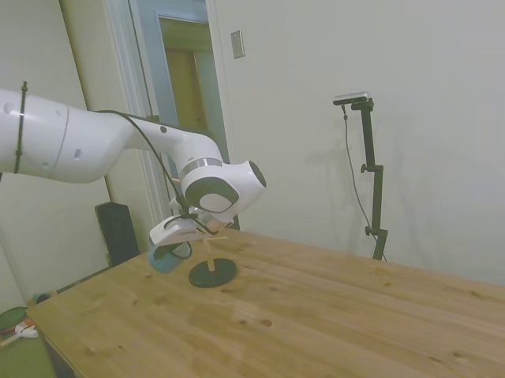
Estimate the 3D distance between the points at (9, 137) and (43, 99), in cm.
7.2
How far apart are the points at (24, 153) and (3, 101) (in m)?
0.065
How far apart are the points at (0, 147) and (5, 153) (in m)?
0.009
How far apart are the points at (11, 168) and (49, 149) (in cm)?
5.4
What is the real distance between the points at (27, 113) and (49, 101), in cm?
3.9
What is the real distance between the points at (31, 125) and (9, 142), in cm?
3.1
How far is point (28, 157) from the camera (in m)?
0.394
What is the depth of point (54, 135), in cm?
40.1
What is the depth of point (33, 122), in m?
0.387
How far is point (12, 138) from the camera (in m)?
0.377
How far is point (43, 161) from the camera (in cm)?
40.4
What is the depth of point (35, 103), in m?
0.399
